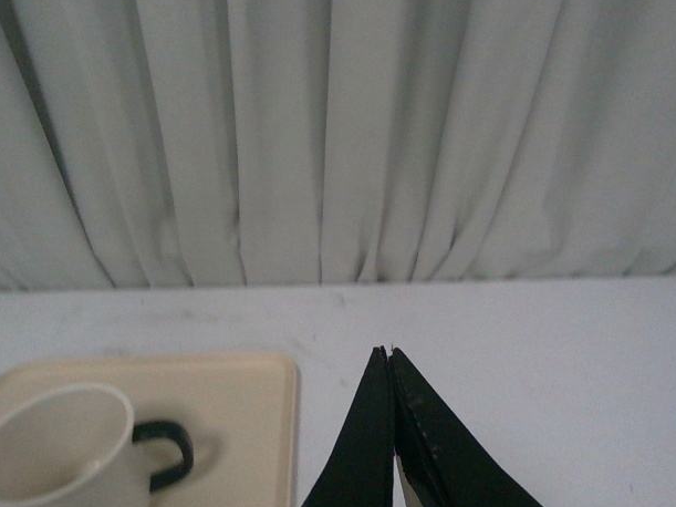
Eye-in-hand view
The depth of the point at (632, 307) exceeds that of the point at (314, 65) by 0.133 m.
The depth of the point at (246, 268) exceeds that of the point at (448, 371) by 0.098 m.
distance from the point at (586, 207) to the point at (120, 205) is roughly 0.549 m
